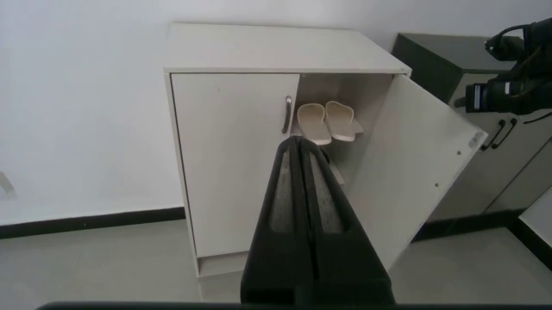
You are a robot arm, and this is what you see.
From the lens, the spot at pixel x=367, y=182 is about 73.2cm away.
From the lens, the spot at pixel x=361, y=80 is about 71.4cm away.
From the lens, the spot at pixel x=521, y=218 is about 117.7cm away.
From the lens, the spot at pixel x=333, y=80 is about 81.2cm away.
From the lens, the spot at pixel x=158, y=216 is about 100.9cm away.
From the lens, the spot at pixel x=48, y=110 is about 69.8cm away.
